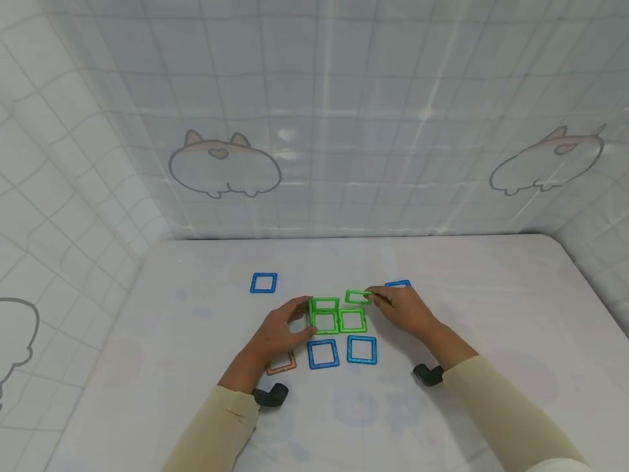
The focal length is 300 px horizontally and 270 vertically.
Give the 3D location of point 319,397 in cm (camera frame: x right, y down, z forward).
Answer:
(0.9, 30.8, 52.3)

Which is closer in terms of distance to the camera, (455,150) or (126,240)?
(455,150)

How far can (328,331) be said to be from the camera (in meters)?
0.60

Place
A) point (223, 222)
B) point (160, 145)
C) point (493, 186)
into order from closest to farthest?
point (160, 145), point (493, 186), point (223, 222)

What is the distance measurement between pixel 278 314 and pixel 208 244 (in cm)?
32.3

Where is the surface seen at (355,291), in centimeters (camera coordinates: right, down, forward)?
(8.1, 12.4, 60.8)

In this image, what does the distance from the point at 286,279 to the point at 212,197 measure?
252 mm

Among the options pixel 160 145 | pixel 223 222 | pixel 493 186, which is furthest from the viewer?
pixel 223 222

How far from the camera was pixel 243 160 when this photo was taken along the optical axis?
547mm

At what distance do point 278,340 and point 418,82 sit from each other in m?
0.50

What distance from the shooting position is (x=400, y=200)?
0.64m

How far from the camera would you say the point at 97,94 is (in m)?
0.47

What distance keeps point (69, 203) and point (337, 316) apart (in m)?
0.52

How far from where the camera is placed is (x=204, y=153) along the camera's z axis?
0.54 meters

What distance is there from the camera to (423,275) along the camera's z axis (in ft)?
2.22

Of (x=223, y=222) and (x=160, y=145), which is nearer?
(x=160, y=145)

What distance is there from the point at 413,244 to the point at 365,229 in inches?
5.07

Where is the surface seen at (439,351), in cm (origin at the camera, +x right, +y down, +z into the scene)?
(19.7, 20.2, 48.1)

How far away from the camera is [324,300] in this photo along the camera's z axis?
603 mm

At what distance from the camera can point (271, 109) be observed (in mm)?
465

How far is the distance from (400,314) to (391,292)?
4.5 centimetres

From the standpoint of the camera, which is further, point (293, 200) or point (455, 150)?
point (293, 200)

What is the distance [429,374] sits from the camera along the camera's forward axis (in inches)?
20.54
